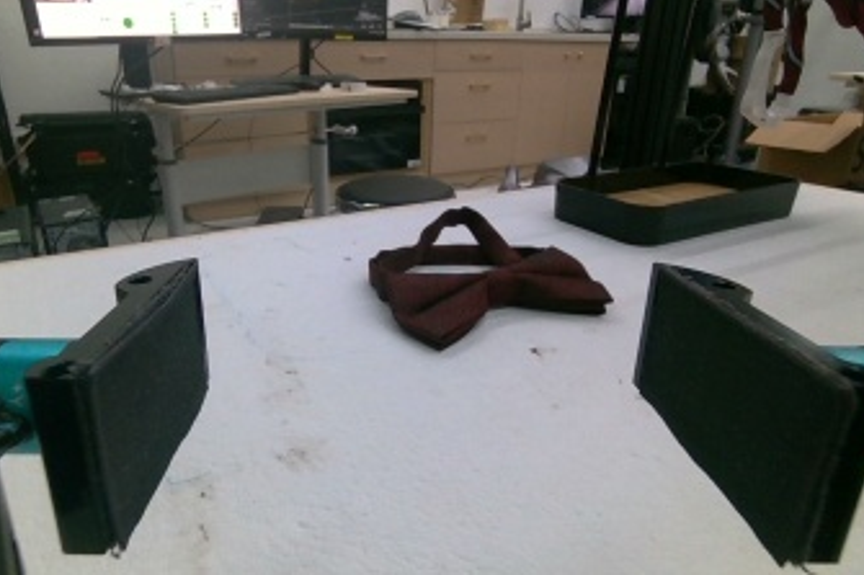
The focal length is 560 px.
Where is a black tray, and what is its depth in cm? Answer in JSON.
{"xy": [751, 197], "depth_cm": 43.7}
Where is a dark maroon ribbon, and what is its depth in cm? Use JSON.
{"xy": [537, 279], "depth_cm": 30.2}
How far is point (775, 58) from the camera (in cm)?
47.5
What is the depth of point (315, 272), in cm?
35.9
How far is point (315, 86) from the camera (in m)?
1.755
